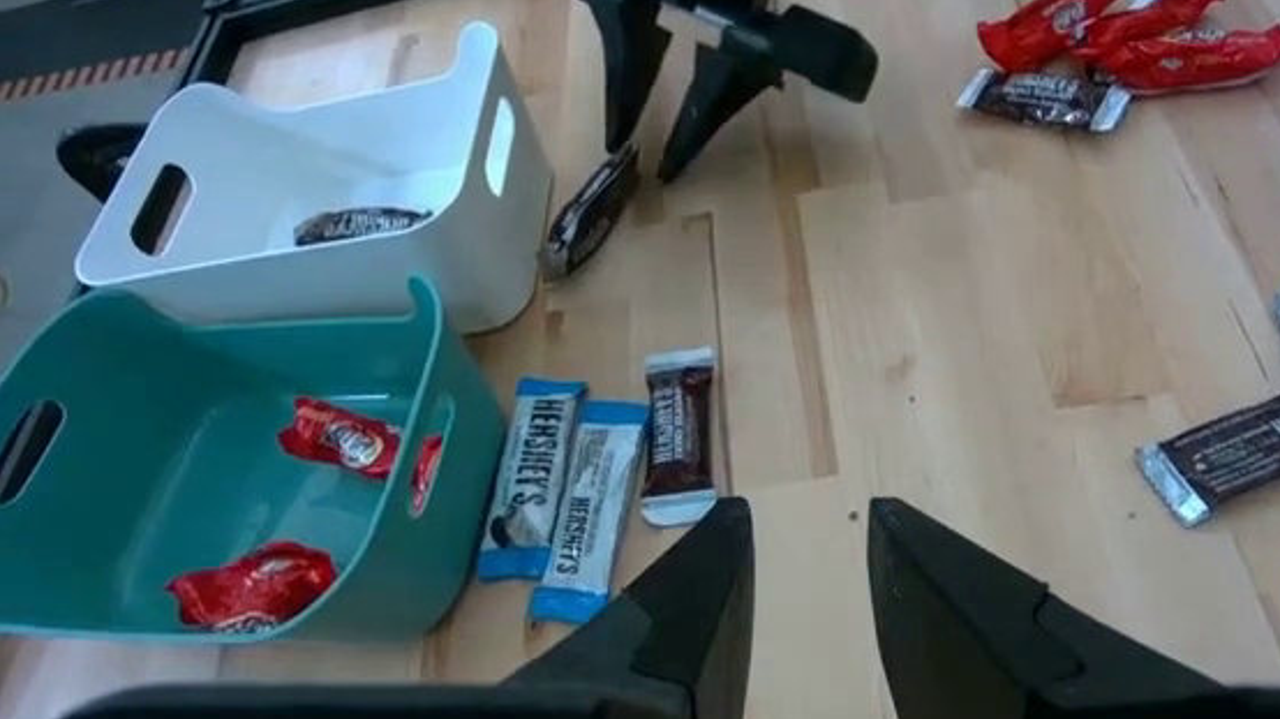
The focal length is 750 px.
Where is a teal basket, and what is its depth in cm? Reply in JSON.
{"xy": [165, 486], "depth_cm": 35.8}
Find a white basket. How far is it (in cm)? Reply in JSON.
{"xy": [421, 146], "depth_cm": 42.6}
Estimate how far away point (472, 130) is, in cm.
32.4
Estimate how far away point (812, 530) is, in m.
0.289
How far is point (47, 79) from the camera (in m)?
2.468
